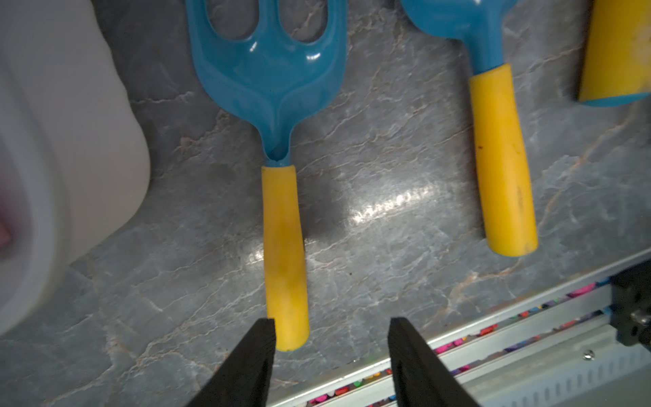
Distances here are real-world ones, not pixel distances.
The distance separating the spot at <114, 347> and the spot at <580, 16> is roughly 33 centimeters.
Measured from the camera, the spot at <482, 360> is 19 centimeters away.
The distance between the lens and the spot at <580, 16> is 12 centimeters.
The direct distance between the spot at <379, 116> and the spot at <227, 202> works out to 10 centimeters.
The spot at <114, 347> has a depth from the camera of 15 centimeters.
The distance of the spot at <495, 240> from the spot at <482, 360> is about 12 centimeters.
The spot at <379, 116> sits 13 centimeters from the camera.
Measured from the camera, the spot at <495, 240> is 14 centimeters away.
